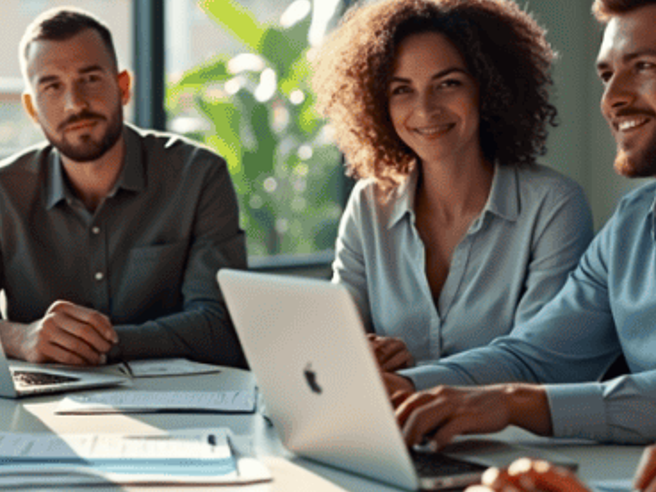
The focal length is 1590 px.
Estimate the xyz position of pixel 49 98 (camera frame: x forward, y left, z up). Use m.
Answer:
(3.38, 0.59, 0.31)

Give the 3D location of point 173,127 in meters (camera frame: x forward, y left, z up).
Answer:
(5.42, 0.53, 0.40)

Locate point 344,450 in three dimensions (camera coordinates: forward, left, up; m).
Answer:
(1.93, -0.02, -0.25)

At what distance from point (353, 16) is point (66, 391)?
120 cm

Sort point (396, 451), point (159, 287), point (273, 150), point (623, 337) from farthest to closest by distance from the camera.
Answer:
point (273, 150) > point (159, 287) > point (623, 337) > point (396, 451)

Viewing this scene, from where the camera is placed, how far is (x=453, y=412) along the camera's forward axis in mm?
2058

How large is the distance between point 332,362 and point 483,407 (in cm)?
30

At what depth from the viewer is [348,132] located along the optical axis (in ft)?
10.8

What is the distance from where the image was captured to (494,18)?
3.29m

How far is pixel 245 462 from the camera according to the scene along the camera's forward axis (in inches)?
78.0

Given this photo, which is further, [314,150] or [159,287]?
[314,150]

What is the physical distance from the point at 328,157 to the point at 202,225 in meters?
2.33

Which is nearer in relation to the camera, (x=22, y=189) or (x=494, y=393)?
(x=494, y=393)

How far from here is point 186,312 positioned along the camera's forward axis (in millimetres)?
3126

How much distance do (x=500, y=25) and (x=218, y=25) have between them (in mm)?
2457

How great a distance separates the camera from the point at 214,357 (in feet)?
10.1

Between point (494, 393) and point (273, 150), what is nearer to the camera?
point (494, 393)

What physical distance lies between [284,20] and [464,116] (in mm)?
2587

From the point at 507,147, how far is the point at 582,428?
106 centimetres

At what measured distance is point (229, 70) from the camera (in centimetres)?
540

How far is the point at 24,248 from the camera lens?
335 centimetres

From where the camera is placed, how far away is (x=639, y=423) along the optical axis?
83.7 inches

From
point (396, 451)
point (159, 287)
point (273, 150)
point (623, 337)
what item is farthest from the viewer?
point (273, 150)
